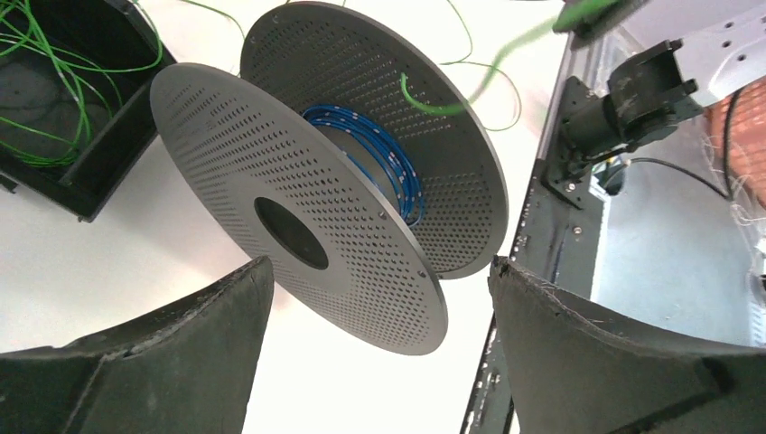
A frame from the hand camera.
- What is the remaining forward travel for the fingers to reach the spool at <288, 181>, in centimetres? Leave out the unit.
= 2.7
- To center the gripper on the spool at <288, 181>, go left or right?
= left
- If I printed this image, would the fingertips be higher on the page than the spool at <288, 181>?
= no
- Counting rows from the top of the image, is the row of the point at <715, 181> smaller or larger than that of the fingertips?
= smaller
